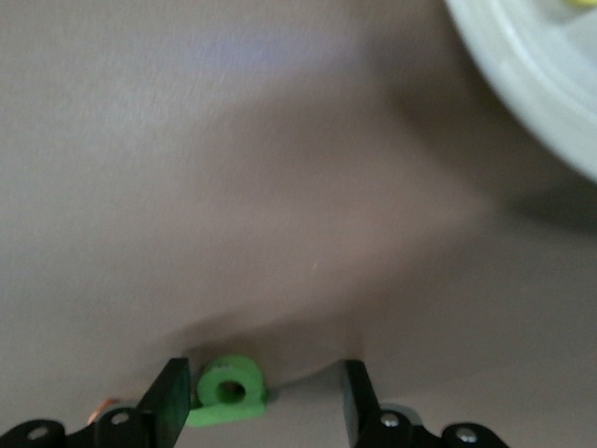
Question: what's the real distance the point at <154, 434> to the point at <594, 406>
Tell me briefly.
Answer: Close to 15.7 cm.

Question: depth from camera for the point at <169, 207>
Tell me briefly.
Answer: About 13.9 cm.

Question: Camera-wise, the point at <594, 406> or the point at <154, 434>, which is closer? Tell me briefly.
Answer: Closer: the point at <154, 434>

